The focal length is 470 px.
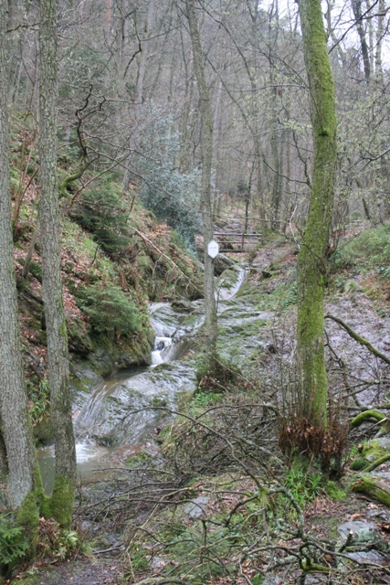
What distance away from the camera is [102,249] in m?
13.9

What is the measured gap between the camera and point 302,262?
4.57 metres

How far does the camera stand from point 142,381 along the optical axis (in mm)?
9930

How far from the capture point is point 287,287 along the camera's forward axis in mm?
16000

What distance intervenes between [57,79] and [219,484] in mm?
4466

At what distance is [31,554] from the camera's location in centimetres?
442

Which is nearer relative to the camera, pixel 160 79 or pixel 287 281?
pixel 287 281

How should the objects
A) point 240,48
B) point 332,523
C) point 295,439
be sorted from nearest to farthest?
1. point 332,523
2. point 295,439
3. point 240,48

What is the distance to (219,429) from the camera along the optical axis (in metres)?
5.71

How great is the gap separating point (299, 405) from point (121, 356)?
7.38m

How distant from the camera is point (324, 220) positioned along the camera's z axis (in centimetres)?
448

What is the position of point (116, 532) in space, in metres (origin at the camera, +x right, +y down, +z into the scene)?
(-0.87, 2.64, 5.23)

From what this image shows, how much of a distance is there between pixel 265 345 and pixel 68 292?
4750 mm

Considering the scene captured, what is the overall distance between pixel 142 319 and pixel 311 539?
370 inches

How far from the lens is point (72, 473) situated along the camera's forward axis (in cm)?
503

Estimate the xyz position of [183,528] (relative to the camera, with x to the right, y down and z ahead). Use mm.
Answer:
(-107, 2128, 4273)

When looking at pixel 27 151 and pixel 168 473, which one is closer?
pixel 168 473

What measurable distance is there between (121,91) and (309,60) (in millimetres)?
15976

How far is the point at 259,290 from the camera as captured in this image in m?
17.4

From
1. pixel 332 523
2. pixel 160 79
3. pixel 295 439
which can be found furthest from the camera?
pixel 160 79

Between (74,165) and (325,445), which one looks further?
(74,165)

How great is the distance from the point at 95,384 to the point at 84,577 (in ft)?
18.8

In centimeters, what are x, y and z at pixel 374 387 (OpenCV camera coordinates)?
(284, 150, 753)
